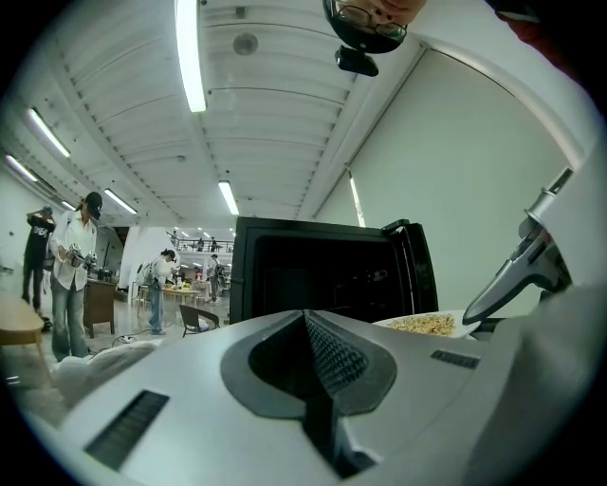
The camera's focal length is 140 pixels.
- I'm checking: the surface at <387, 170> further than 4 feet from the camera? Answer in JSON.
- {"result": true}
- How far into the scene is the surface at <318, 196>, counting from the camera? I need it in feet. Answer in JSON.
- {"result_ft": 11.1}
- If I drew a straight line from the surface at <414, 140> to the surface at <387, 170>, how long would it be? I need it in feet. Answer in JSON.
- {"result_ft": 1.7}
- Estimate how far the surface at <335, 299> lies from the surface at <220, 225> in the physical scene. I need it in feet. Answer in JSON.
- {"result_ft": 15.3}
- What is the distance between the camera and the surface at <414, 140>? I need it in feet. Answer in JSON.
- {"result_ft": 3.6}
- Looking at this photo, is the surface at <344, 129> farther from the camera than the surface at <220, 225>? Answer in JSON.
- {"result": false}
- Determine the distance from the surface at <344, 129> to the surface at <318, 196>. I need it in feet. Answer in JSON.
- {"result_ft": 5.4}
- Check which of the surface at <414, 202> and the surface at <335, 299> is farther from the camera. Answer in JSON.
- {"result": "surface at <414, 202>"}
